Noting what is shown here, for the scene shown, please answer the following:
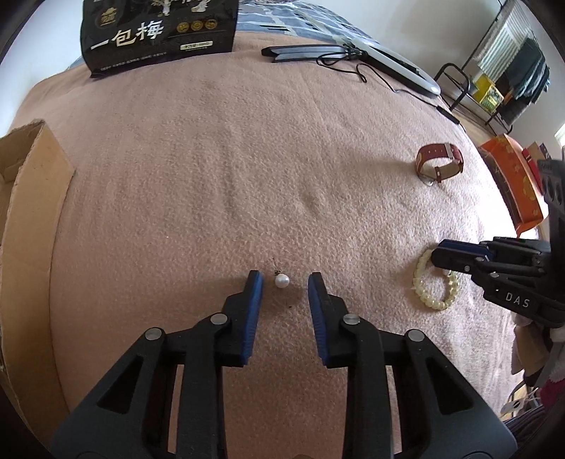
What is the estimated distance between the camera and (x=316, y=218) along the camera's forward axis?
6.00 inches

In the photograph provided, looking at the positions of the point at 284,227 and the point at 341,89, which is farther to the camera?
the point at 341,89

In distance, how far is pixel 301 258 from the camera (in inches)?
5.41

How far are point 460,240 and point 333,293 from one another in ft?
0.571

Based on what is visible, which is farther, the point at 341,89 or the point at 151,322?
the point at 341,89

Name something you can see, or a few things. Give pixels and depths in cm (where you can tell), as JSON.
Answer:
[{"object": "black snack bag", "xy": [159, 32]}, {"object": "hair straightener", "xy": [307, 53], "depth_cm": 26.0}, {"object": "pearl earring", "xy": [281, 280], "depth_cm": 12.4}, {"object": "orange box", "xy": [511, 176]}, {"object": "bracelet", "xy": [436, 278]}, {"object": "cardboard box", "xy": [28, 198]}]

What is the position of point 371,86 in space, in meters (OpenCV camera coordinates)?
(0.142, -0.217, 0.278)

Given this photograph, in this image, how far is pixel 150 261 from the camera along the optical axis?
0.116m

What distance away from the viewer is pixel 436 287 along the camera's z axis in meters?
0.150

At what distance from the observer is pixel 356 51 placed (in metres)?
0.310

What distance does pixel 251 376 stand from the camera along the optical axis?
10.1 cm

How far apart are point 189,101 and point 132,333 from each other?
8.16 inches

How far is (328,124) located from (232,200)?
131mm

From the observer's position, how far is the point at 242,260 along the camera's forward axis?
0.129 metres

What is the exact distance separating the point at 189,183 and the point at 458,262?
221 mm

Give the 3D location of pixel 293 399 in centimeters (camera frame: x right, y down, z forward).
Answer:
(0.6, 10.6, 9.8)

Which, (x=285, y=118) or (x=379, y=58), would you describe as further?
(x=379, y=58)

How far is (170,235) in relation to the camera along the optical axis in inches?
4.95
